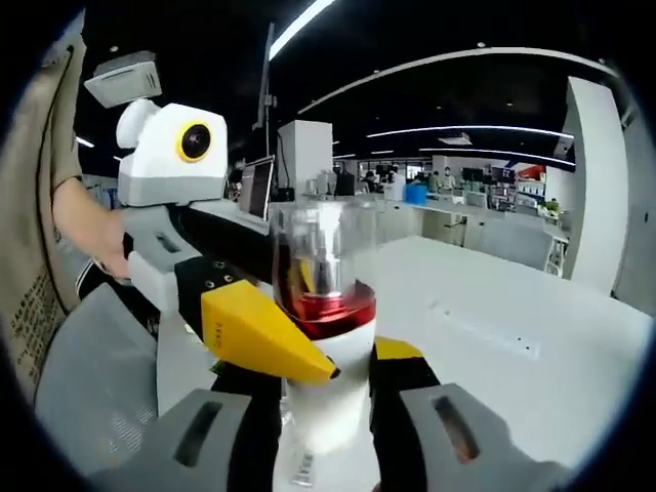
the spot at (308, 132) z distance from camera: 14.0 ft
range the spot at (309, 111) to the spot at (176, 393): 16.0 ft
depth reading for the spot at (217, 179): 0.4 ft
the spot at (316, 105) depth (from camera): 12.0 ft
